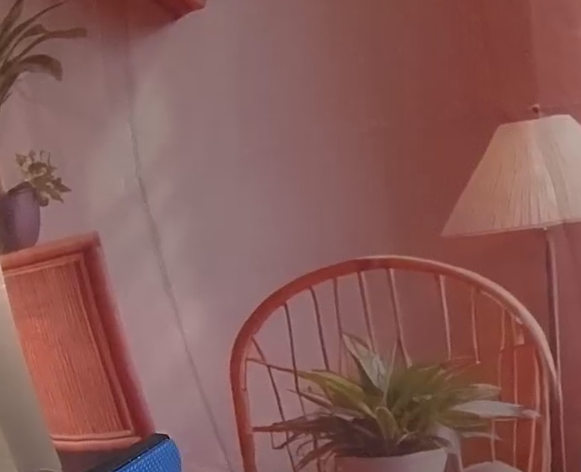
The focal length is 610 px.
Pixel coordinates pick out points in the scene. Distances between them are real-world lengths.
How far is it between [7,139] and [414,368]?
25.29 inches

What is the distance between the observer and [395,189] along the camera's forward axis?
69.4 cm

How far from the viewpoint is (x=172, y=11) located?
28.92 inches

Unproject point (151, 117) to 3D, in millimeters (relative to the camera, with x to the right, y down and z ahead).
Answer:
(-177, -149, 763)

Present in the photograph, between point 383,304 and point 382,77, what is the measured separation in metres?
0.261

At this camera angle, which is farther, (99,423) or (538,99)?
(99,423)

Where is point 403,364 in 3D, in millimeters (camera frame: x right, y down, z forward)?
(134, 153, 727)

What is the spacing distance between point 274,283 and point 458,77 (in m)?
0.322

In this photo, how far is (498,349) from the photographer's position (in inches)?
27.39

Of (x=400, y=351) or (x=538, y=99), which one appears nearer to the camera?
(x=538, y=99)

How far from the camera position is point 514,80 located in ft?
2.091

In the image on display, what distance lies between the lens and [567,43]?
61.6 centimetres

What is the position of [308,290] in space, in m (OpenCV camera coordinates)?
(0.022, 0.065, 0.741)

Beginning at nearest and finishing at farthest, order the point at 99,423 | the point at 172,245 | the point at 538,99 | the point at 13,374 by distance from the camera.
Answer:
the point at 538,99
the point at 172,245
the point at 99,423
the point at 13,374

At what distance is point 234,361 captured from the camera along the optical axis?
2.572ft

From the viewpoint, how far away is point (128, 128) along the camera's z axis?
0.773 m

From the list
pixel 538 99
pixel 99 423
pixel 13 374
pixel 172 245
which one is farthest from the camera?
pixel 13 374

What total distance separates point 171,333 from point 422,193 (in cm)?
36.8

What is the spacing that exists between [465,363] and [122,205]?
1.553 ft

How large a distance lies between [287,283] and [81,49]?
1.363ft

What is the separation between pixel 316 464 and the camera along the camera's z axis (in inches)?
30.75

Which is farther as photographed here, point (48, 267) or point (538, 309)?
point (48, 267)

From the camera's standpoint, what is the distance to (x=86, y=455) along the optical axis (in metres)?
0.873
